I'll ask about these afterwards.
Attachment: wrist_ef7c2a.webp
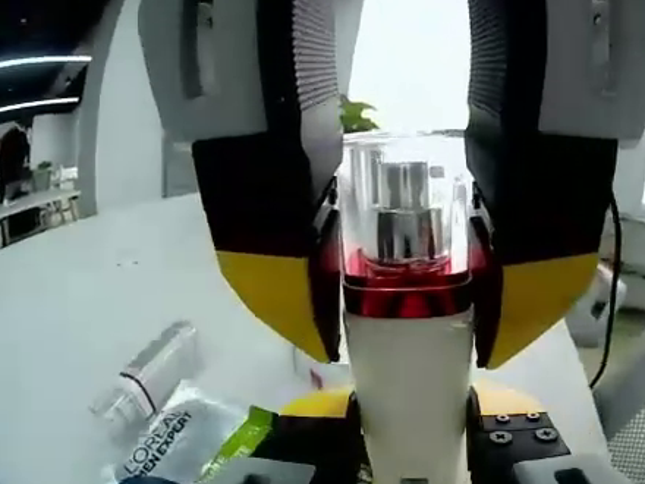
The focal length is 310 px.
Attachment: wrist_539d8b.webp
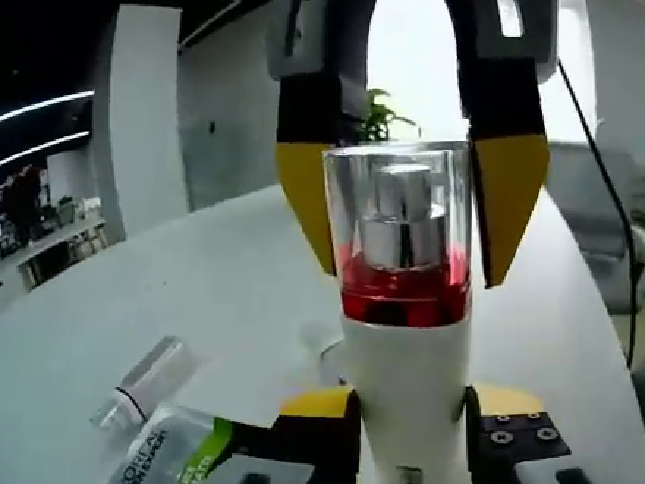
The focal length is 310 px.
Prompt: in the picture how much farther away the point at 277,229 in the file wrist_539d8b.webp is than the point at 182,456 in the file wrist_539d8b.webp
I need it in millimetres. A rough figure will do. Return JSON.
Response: {"result_mm": 510}

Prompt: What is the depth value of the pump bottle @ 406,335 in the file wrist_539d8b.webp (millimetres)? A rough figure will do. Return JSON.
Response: {"result_mm": 78}

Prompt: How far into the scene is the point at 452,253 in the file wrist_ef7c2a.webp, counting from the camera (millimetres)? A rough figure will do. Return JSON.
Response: {"result_mm": 74}

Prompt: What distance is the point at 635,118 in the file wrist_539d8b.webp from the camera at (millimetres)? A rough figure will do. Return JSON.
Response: {"result_mm": 1156}

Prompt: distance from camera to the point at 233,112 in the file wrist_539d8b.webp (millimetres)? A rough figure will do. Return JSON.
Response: {"result_mm": 2723}

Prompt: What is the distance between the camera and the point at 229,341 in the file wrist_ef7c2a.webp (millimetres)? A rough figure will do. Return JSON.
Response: {"result_mm": 263}

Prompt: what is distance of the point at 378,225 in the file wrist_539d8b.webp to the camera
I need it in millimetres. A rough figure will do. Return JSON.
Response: {"result_mm": 76}

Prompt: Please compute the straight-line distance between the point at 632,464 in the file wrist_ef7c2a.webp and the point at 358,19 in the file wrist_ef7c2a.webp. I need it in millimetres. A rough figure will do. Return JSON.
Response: {"result_mm": 2844}

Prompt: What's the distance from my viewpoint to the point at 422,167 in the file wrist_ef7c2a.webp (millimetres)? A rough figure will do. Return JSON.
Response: {"result_mm": 71}

